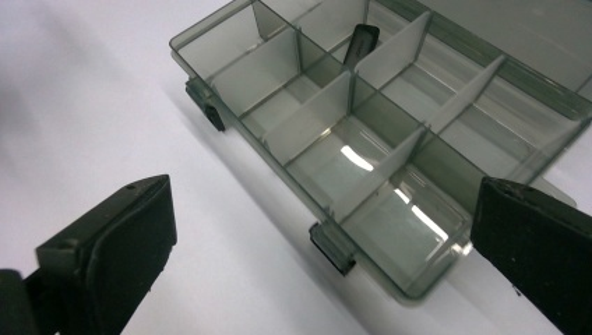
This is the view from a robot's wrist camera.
nearer to lens (pixel 531,21 / pixel 471,130): pixel 471,130
pixel 224,159 to pixel 186,152 straight line (m): 0.027
Distance (pixel 190,228, pixel 45,180) (m): 0.112
point-to-point distance pixel 471,130–pixel 531,21 (m): 0.105
